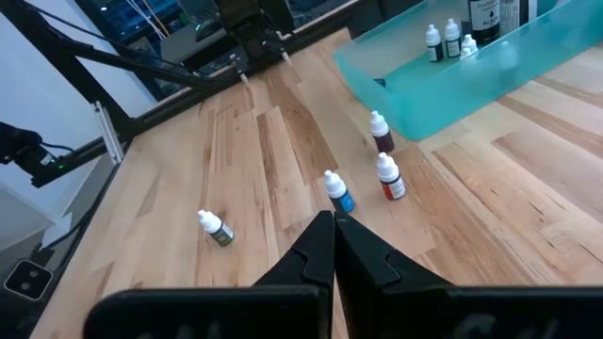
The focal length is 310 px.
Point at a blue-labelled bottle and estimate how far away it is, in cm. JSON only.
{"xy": [342, 201], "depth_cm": 28.2}
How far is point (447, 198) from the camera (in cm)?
25.9
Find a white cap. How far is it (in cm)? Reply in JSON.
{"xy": [380, 128], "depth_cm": 31.1}
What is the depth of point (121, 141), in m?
0.710
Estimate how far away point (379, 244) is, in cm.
7.6
